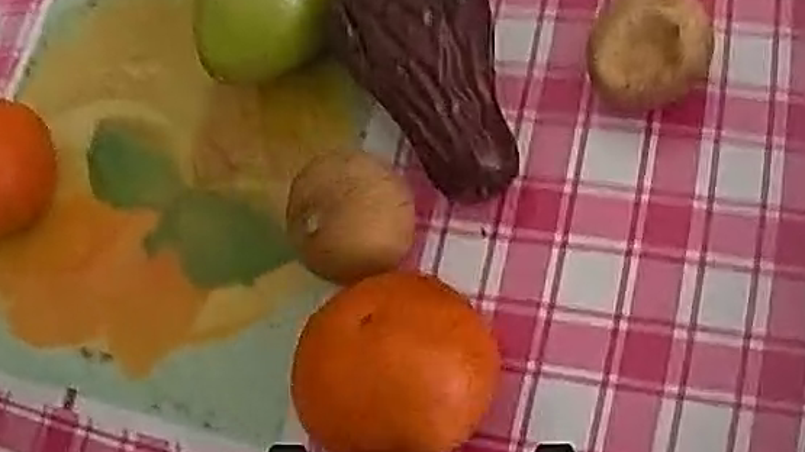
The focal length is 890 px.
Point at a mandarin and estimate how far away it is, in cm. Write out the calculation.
Position in the image: (398, 364)
Opposite edges: (290, 385), (501, 354)
Size in pixels = √((501 - 290)² + (385 - 354)²) = 213 px
Actual size ≈ 3.6 cm
Distance = focal length · actual size / size in pixels = 890 · 3.6 / 213 = 15.0 cm
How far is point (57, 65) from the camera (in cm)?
22.9
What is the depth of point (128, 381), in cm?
18.6
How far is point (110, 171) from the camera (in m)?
0.208
